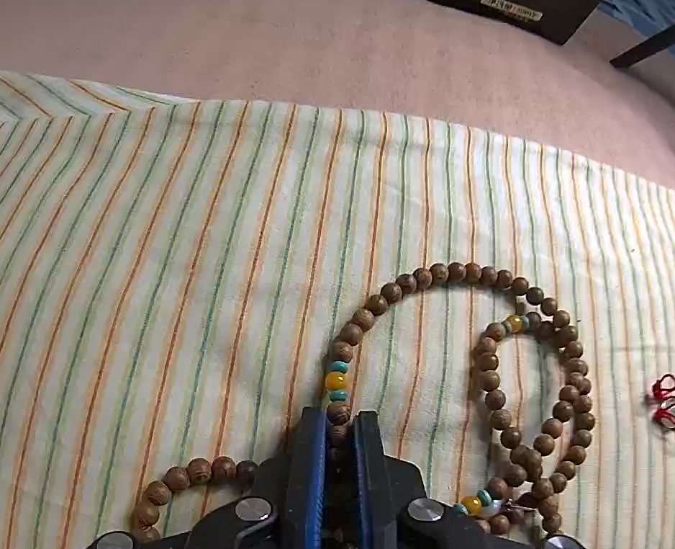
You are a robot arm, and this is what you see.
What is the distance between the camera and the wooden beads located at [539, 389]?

13.3 centimeters.

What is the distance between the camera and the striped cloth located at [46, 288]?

11.7 centimeters.

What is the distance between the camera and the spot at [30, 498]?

8.9 centimeters.

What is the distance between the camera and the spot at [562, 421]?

12.6 centimeters.

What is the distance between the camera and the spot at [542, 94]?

22.0 centimeters.

